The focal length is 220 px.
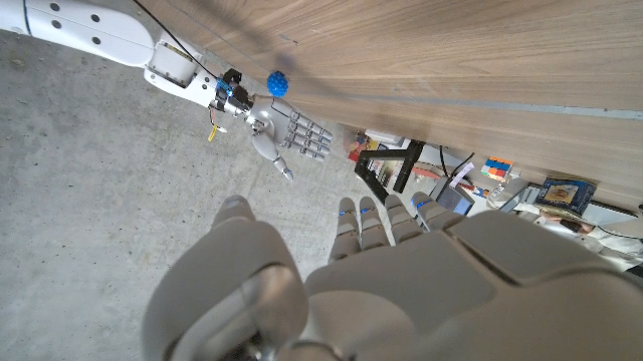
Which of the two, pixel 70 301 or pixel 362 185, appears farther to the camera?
pixel 362 185

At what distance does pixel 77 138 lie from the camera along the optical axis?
64.9 cm

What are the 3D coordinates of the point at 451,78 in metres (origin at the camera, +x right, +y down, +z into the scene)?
(0.185, -0.149, 0.319)

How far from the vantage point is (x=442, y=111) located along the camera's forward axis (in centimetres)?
43.0

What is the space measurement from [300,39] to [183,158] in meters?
0.653

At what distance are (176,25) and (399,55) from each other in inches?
27.24

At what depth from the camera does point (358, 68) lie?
41.3 cm

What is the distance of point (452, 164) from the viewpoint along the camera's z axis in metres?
0.913

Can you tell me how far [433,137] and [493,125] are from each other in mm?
198

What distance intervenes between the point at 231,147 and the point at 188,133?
0.515 feet

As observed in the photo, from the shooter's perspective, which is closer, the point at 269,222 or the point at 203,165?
the point at 203,165

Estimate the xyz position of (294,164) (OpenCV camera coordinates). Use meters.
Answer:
(-0.139, -0.124, 1.119)

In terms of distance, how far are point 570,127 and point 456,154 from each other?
0.505m

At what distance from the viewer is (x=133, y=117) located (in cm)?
71.0

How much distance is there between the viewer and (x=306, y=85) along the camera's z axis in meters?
0.656

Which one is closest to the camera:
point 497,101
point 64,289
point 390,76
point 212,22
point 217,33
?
point 497,101

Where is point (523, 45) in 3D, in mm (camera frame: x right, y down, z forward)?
(198, -132, 219)

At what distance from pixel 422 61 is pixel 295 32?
8.66 inches

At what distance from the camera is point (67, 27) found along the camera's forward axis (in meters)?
0.284

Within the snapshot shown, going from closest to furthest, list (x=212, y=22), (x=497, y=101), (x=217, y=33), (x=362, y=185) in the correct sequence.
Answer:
(x=497, y=101), (x=212, y=22), (x=217, y=33), (x=362, y=185)

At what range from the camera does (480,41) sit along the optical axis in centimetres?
23.7

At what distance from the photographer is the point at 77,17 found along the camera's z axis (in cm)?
28.4

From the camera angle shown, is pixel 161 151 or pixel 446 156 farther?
pixel 446 156
